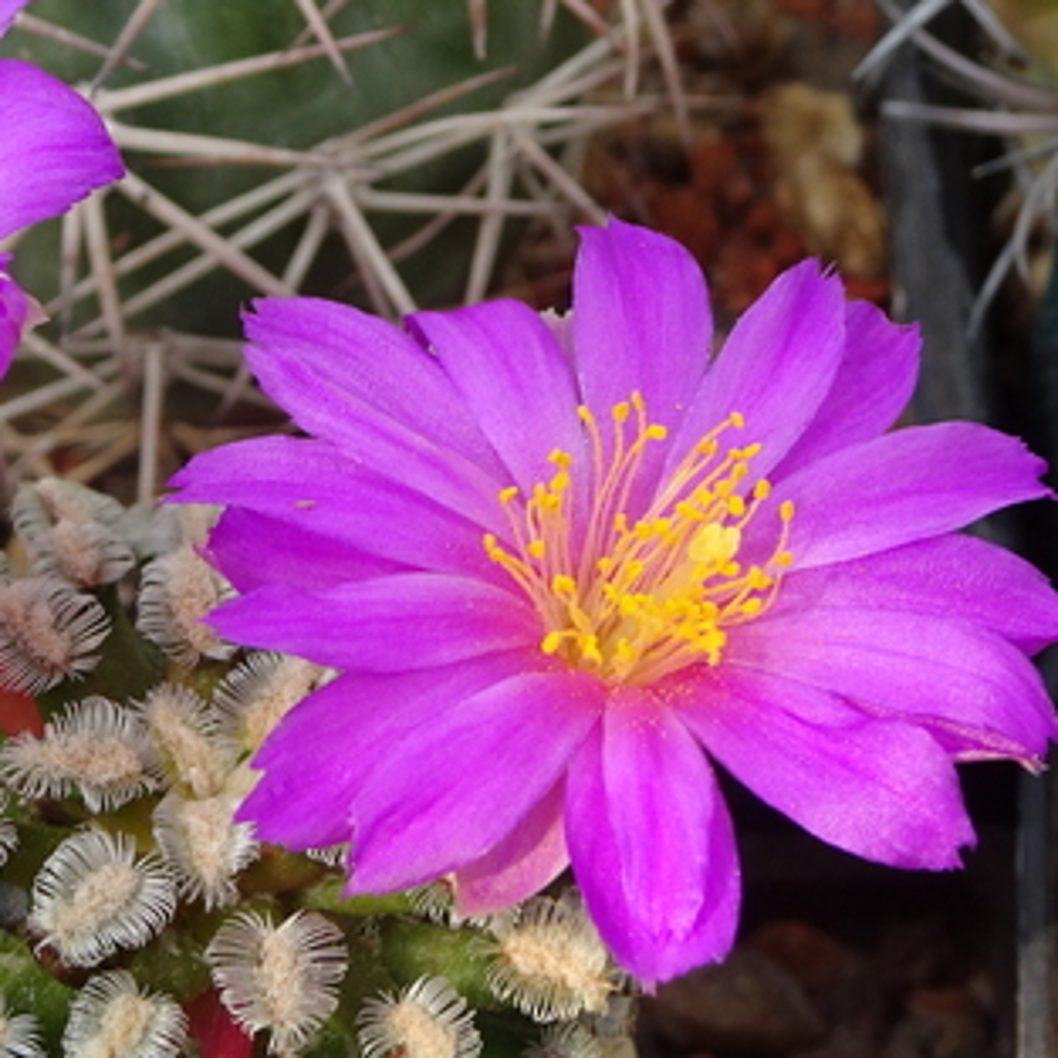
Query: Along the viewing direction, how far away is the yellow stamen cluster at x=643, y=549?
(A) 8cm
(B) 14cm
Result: (B) 14cm
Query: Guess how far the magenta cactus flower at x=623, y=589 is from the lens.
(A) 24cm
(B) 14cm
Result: (B) 14cm
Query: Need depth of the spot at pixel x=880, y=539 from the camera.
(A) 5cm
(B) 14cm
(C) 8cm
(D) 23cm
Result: (B) 14cm
